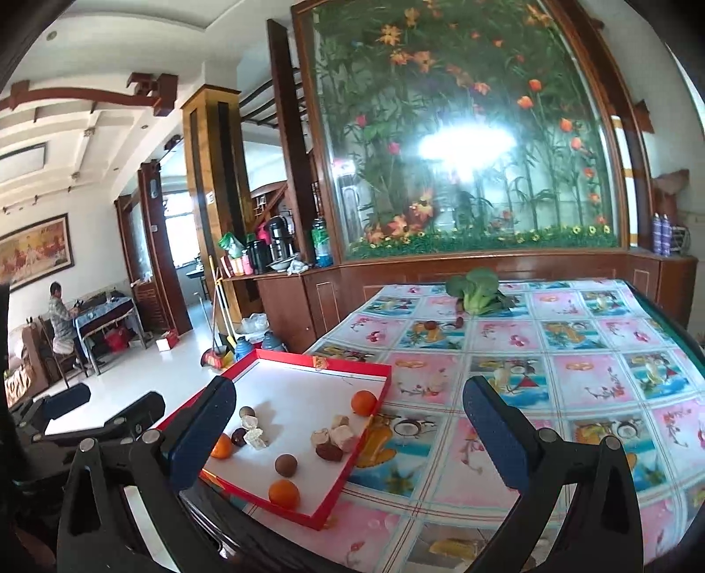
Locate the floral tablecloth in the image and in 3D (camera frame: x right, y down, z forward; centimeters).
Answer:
(550, 396), at (26.7, 13.1, 27.1)

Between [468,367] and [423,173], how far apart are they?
1.292m

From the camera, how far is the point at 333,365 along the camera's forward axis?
43.1 centimetres

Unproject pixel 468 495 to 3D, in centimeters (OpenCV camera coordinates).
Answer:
(11.0, 18.3, 18.4)

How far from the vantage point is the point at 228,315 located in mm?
2152

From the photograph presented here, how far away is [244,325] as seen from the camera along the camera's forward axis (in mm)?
2037

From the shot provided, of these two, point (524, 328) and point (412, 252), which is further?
point (412, 252)

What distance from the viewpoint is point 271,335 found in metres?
1.782

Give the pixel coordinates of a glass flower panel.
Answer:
(462,155)

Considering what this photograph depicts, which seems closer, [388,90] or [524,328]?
[524,328]

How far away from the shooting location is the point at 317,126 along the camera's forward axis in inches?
58.68

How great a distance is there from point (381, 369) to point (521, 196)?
1.358 metres

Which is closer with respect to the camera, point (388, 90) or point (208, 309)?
point (388, 90)

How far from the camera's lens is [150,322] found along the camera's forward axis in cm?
344.4

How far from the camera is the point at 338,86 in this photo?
1.373 metres

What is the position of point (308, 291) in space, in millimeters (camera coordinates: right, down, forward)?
(-258, -41, 1695)

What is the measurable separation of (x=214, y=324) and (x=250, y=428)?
2318 mm

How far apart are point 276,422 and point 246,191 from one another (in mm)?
2324

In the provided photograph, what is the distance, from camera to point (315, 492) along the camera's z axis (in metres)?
0.217
